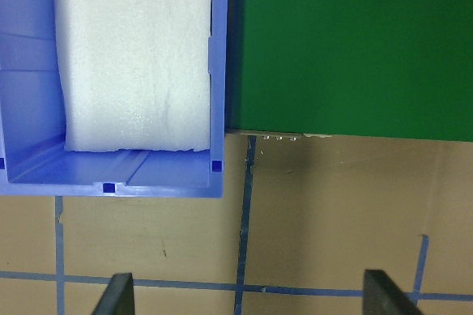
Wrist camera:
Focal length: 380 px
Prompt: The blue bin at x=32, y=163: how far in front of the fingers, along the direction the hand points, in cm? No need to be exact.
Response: ~21 centimetres

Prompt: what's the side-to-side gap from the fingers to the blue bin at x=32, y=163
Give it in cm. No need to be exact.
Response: left 19 centimetres

